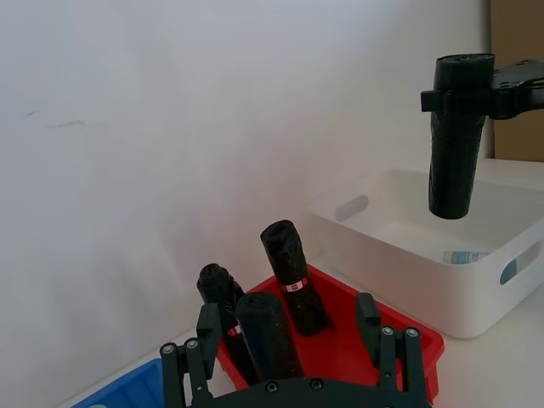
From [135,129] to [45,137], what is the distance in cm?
10.5

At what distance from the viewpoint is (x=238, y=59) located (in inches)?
20.08

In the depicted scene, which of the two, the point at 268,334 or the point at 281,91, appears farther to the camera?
the point at 281,91

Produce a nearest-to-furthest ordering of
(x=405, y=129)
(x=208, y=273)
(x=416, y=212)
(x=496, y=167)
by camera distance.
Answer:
(x=208, y=273), (x=416, y=212), (x=405, y=129), (x=496, y=167)

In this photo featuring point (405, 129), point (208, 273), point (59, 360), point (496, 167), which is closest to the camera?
point (208, 273)

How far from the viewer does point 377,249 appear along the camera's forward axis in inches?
17.08

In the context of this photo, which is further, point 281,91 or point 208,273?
point 281,91

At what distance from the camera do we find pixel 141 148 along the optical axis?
18.22 inches

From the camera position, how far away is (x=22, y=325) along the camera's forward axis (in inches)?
16.61

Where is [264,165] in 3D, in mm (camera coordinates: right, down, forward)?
(-15, -56, 558)

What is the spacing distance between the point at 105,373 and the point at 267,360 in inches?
12.96

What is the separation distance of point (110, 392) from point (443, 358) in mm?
369

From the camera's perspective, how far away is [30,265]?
41.7 cm

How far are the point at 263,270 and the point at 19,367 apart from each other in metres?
0.358

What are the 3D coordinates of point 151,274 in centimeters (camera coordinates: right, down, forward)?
(-18.0, 11.2, 49.3)

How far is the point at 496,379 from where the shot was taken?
0.337m

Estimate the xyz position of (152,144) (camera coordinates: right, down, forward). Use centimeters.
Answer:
(-17.0, -7.6, 46.9)

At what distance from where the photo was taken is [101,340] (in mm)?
471

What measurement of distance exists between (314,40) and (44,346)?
0.608 metres

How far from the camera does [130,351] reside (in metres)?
0.494

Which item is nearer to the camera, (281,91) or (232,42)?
(232,42)

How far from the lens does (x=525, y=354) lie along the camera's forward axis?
35.3cm
